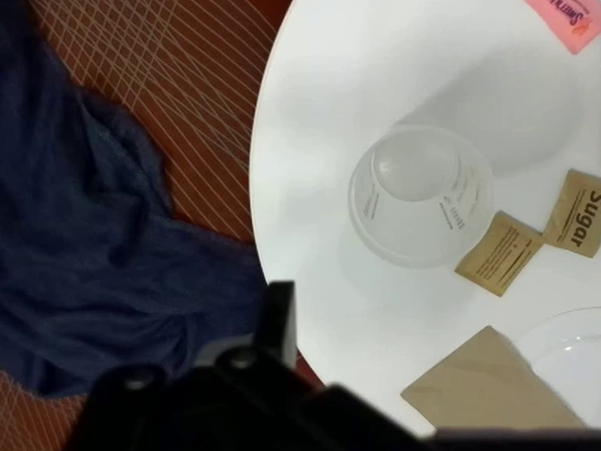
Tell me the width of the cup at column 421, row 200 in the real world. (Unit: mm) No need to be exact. 118
